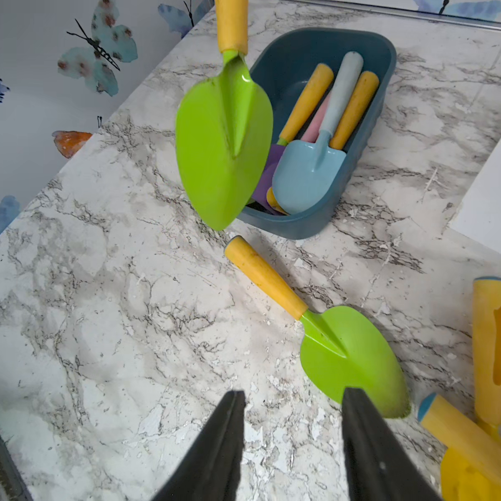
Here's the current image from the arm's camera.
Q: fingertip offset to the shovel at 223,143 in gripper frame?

left 42 mm, then up 63 mm, then forward 131 mm

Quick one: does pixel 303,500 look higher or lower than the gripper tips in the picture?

lower

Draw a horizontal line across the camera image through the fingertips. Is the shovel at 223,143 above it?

yes

